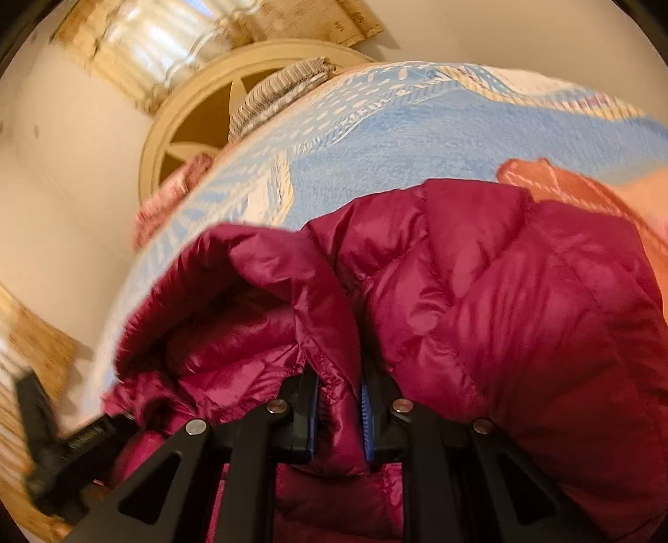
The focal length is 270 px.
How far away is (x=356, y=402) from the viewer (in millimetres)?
85

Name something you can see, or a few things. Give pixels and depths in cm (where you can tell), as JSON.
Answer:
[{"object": "cream round headboard", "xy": [195, 114], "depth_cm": 122.0}, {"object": "jacket", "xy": [527, 316], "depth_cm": 5.9}, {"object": "curtain", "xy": [160, 32]}, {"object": "striped pillow", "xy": [277, 96], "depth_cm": 103.1}]

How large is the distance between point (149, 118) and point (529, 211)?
1.95 m

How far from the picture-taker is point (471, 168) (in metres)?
0.15

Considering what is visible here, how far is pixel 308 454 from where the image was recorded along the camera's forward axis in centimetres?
6.0

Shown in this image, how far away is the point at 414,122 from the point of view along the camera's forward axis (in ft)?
0.76

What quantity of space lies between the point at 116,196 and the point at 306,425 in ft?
7.32

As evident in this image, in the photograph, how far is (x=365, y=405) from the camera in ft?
0.26

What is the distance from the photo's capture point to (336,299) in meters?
0.10

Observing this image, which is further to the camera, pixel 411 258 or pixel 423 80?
pixel 423 80

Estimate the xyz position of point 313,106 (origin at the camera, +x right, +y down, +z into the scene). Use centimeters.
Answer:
(-5.5, -44.8, 61.7)

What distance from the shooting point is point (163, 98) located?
1.13 metres

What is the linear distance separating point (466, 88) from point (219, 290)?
333 mm

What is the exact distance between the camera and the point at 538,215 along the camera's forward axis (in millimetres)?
73

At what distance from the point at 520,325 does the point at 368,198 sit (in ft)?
0.30

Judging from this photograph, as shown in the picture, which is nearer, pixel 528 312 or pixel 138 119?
pixel 528 312

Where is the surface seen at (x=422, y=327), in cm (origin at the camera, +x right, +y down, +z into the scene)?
(3.1, 1.9, 8.7)

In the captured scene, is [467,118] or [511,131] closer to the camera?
[511,131]
